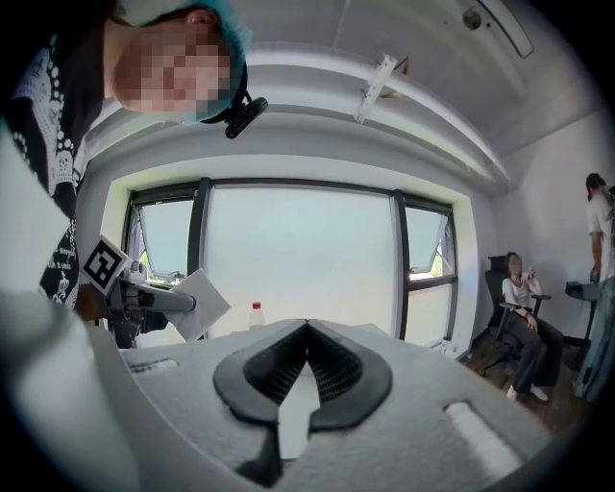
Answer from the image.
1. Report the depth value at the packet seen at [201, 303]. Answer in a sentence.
It's roughly 19.6 centimetres from the lens.
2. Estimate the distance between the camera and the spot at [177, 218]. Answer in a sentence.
It's roughly 95.0 centimetres from the lens.
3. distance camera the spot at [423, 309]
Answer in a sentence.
I'd say 123.5 centimetres.
